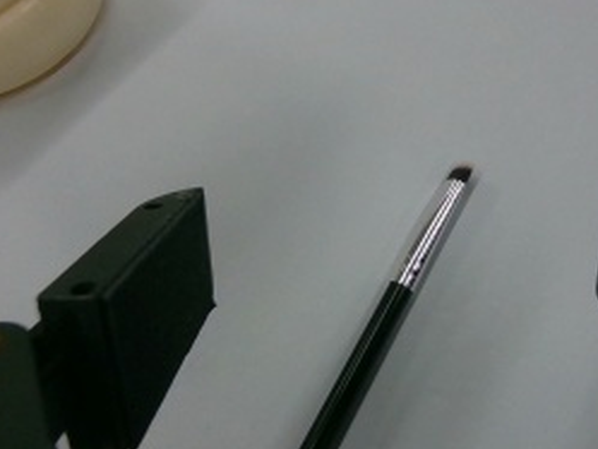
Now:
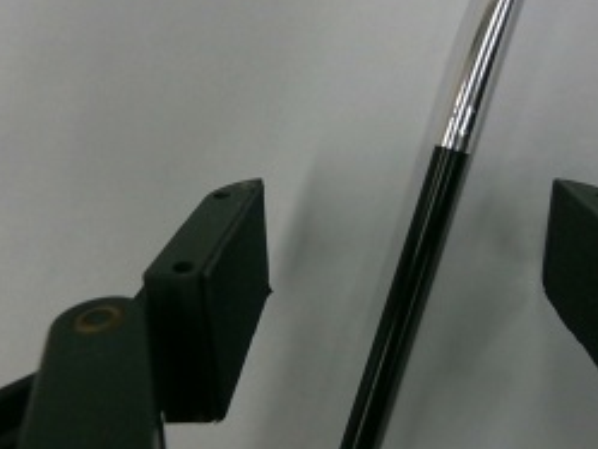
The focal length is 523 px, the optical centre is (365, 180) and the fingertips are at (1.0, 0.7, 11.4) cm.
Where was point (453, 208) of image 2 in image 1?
[402, 318]
